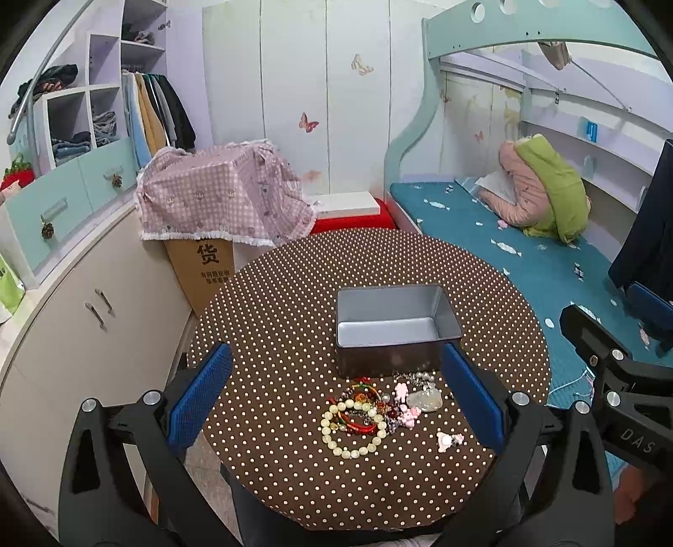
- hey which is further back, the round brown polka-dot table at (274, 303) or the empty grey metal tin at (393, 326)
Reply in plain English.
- That would be the round brown polka-dot table.
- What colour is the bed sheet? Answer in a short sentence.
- The bed sheet is teal blue.
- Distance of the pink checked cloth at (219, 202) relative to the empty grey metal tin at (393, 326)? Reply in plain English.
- 85.6cm or so.
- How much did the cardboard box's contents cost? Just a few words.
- Can't tell from the photo.
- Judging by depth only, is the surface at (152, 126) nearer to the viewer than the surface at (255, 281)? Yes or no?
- no
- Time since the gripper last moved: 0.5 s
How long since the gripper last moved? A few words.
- 0.5 s
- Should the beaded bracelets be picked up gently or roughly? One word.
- Gently
